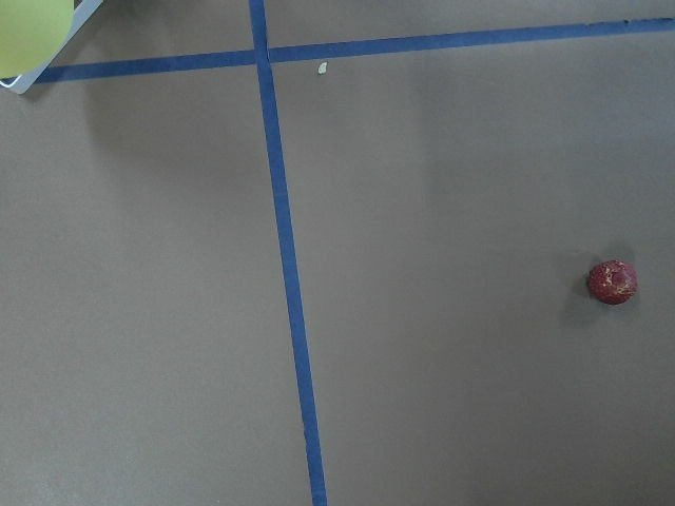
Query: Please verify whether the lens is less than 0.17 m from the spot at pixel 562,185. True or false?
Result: False.
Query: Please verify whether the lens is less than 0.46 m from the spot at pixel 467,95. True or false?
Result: True.
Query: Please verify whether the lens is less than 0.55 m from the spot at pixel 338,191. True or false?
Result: True.
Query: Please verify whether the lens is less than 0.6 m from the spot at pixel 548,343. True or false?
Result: True.
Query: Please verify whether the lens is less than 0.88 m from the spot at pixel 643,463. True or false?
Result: True.
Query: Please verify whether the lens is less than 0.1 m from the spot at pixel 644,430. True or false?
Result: False.
